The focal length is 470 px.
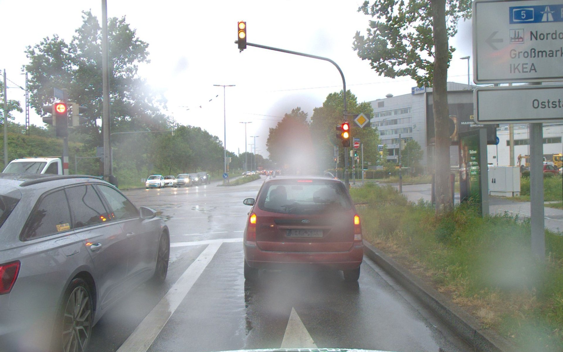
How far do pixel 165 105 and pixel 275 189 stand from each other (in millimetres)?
61718

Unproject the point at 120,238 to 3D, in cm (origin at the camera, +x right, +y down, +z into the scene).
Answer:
(-163, 62, 466)

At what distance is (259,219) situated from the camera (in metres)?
6.73

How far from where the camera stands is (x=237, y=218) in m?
6.08

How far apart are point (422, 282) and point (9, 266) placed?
491 centimetres

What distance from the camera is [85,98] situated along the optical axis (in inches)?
2221

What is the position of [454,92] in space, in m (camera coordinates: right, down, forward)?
(2.49, -1.14, 7.02)

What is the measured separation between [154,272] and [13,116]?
157 feet

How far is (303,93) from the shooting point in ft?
55.3

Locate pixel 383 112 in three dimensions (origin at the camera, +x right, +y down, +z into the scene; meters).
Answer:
(1.50, -0.89, 7.32)

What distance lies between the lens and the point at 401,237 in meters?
9.35

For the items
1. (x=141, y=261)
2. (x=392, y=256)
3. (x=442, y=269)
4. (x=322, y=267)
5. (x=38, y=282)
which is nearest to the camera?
(x=38, y=282)

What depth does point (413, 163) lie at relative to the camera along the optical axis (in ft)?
23.5

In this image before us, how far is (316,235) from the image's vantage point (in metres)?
6.09

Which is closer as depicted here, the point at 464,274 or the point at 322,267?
the point at 322,267

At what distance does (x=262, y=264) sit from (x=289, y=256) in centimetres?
36

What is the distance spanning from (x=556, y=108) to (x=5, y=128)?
49.7 metres

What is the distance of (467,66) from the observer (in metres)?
6.92

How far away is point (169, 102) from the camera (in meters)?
64.9

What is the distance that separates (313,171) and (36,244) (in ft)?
12.0

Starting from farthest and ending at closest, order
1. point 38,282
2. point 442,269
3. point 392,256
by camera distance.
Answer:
1. point 392,256
2. point 442,269
3. point 38,282

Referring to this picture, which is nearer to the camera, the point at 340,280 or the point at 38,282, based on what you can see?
the point at 38,282
